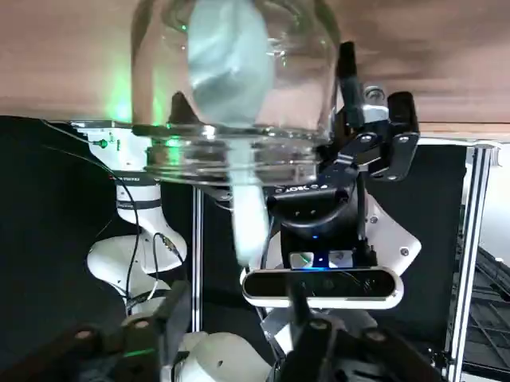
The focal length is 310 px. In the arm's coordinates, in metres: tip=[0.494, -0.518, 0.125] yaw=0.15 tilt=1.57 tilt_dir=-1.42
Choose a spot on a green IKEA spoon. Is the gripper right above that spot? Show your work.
Green IKEA spoon: at (227, 64)
Going straight down, the gripper lands at: (240, 253)
Error right in the image ~ -0.002 m
Error up in the image ~ 0.043 m
Image right, in the arm's axes = (cos(yaw), sin(yaw)) = (cos(0.15), sin(0.15)) = (0.989, 0.149)
Image up, in the arm's axes = (-sin(yaw), cos(yaw)) = (-0.149, 0.989)
Move = error right * image right + error up * image up = -0.002 * (0.989, 0.149) + 0.043 * (-0.149, 0.989) = (-0.008, 0.042) m
Target = tip + move = (0.494, -0.518) + (-0.008, 0.042) = (0.486, -0.476) m
Distance to move = sqrt((-0.008)**2 + 0.042**2) = 0.043 m
Lined up (within 0.02 m)? 0.043 >= 0.02, so no
